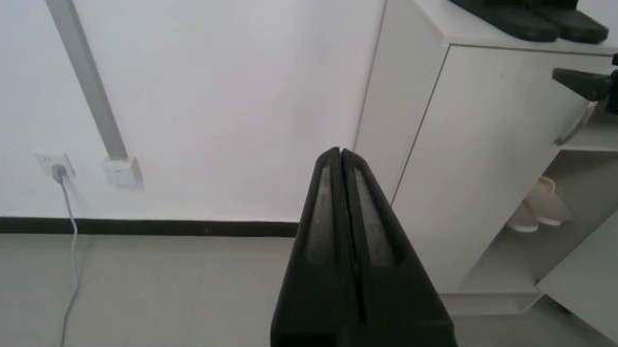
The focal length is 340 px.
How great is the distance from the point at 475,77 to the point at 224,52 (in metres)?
0.431

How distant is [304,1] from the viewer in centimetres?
57.4

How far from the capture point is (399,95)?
1.651 ft

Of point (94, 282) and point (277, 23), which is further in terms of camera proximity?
point (94, 282)

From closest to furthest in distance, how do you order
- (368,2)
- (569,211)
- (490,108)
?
(490,108) < (368,2) < (569,211)

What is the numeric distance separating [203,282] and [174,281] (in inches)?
2.78

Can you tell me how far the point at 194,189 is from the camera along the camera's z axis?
847 millimetres

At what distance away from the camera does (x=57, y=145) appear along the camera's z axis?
743 mm

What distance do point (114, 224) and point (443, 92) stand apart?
0.877m

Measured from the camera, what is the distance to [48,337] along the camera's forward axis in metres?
0.764

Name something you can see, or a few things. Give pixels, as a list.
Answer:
- beige slippers (534, 201)

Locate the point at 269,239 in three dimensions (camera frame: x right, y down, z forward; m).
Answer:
(-0.113, 0.185, 0.969)

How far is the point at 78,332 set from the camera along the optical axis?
0.774 m

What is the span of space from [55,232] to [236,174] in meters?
0.542

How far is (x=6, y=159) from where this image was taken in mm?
766

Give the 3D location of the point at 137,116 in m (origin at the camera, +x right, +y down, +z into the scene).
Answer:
(-0.348, -0.115, 0.701)

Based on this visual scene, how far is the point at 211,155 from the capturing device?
0.778 meters

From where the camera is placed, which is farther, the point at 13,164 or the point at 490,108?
the point at 13,164
